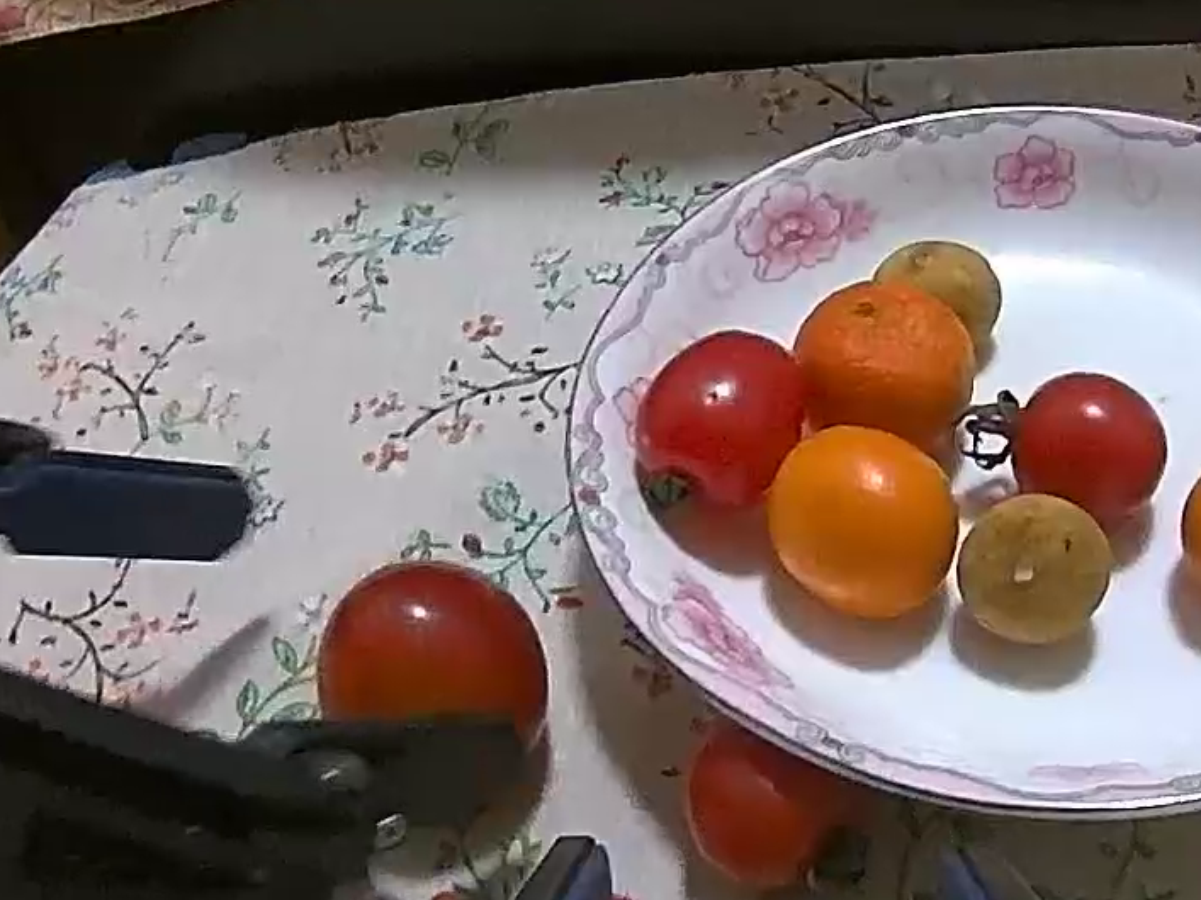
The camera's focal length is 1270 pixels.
Operator: In the picture, would the bigger tomato located at x=434, y=658 be moved right or left to get to the white flowered plate located at x=1135, y=216?
Robot: Right
Operator: Which side of the image would the smaller tomato located at x=761, y=802 move toward on its way to the bigger tomato located at x=434, y=658, the left or the right?
Robot: Left
Operator: Is the 40mm opening of the gripper too small for the smaller tomato located at x=761, y=802? (yes/no)
Robot: No
Operator: To reach the smaller tomato located at x=761, y=802 in this image, which way should the bigger tomato located at x=434, y=658 go vertically?
Robot: Down
